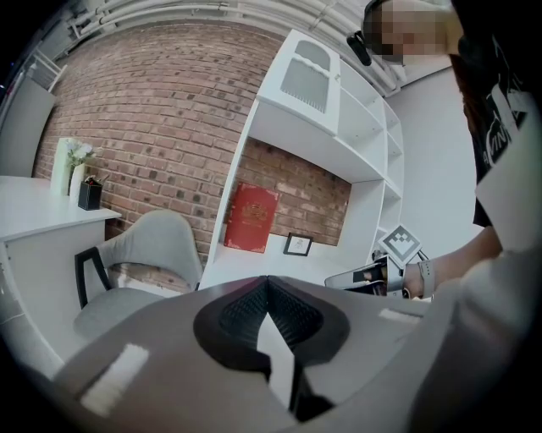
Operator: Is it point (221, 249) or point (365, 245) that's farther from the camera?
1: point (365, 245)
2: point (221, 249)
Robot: 1
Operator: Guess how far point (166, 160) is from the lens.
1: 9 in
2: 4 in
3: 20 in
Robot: 3
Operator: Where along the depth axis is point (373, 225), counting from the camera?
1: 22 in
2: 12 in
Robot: 1
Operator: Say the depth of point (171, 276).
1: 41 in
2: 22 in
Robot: 2
